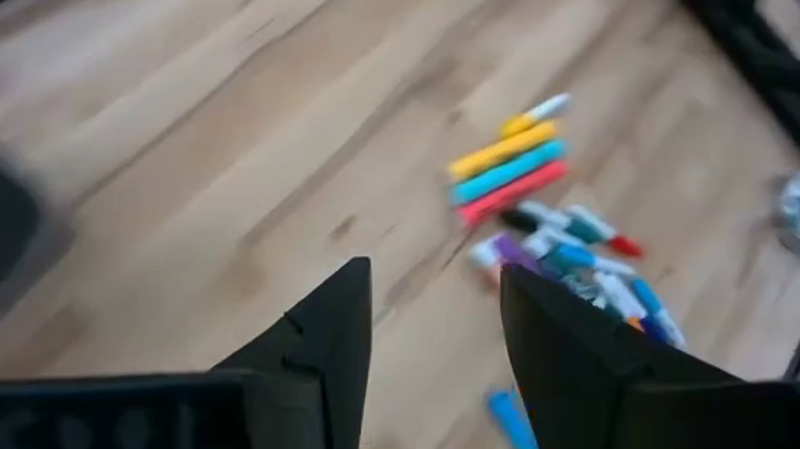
Q1. Would a gripper nudging the light blue marker @ (548, 151) straight to the image's closest side edge push it right or left?
[A] left
[B] right
A1. B

Q2. To back off from the yellow marker @ (509, 147), should the gripper head left or right in the camera's view?
[A] right
[B] left
A2. B

Q3. Suppose I mirror this picture across its horizontal axis. Would the light blue marker @ (548, 151) then appear on the right or left?
[A] right
[B] left
A3. A

